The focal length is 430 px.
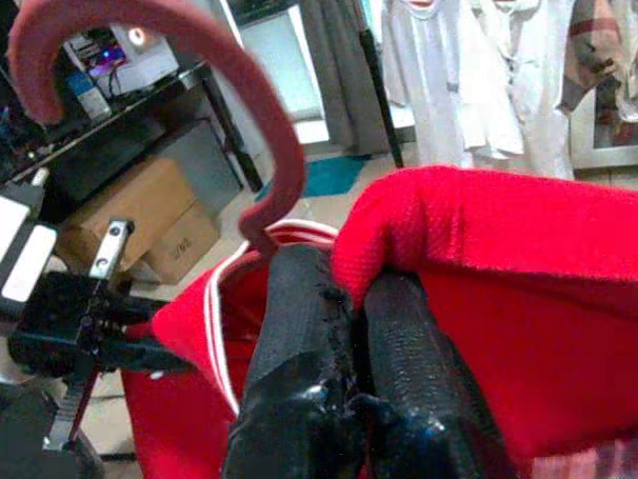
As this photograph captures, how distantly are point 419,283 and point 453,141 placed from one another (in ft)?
2.805

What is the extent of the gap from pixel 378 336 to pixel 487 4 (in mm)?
898

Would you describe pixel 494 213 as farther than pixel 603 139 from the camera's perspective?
No

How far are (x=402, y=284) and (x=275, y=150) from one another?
0.109 feet

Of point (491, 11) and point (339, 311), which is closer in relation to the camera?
point (339, 311)

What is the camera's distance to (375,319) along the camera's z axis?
0.068m

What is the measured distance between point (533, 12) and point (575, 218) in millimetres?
809

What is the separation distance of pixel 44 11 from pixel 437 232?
0.078 m

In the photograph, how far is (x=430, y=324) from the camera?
0.216ft

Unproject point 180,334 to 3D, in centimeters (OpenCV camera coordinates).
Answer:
(-5.2, 3.6, 15.9)

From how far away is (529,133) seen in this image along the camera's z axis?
32.25 inches

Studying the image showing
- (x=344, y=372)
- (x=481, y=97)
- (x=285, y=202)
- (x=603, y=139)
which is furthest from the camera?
(x=603, y=139)

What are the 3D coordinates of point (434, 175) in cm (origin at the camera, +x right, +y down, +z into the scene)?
(2.2, -1.2, 8.1)

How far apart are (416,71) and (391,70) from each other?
72mm

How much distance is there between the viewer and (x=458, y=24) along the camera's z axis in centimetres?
73.2

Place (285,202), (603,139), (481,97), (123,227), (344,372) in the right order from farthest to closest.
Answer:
(603,139) > (481,97) > (123,227) > (285,202) > (344,372)

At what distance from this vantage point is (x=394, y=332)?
2.53 inches

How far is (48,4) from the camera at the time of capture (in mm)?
69

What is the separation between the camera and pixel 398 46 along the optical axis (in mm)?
896

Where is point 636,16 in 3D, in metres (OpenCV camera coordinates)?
(0.529, -0.373, 0.711)

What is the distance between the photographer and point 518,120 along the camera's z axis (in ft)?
2.697

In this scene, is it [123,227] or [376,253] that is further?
[123,227]

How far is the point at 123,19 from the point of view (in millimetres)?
71
